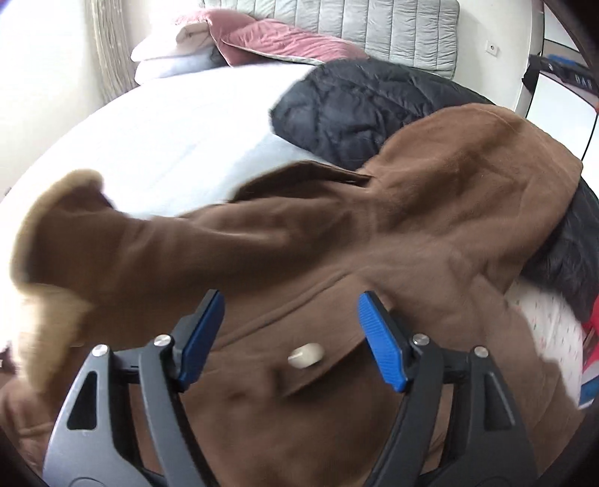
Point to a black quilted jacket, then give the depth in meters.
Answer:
[355,108], 0.232 meters

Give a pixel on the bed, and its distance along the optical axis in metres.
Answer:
(168,142), 0.433 metres

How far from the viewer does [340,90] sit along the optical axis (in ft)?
0.809

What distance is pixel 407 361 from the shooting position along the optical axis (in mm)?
63

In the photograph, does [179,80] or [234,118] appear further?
[179,80]

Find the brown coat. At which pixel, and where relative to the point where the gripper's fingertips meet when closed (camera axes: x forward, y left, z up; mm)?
(337, 239), offset (66, -39, 35)

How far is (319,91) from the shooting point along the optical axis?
261 mm

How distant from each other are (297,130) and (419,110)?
0.159 metres

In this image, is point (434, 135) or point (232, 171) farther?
point (232, 171)

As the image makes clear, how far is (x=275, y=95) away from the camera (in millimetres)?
519

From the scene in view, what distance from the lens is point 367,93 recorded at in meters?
0.230

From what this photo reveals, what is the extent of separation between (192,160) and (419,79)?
1.333ft

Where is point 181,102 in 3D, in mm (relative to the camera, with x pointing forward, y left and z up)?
(542, 332, 413)

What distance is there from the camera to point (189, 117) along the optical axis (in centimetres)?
47.6

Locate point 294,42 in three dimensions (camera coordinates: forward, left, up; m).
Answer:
(0.728, -0.011, 0.861)

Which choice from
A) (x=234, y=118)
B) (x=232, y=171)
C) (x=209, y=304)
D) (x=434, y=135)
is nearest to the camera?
(x=209, y=304)

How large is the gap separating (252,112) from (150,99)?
542mm

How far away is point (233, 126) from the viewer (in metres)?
0.429

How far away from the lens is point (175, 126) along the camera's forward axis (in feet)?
1.523

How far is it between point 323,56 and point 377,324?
1.011 m
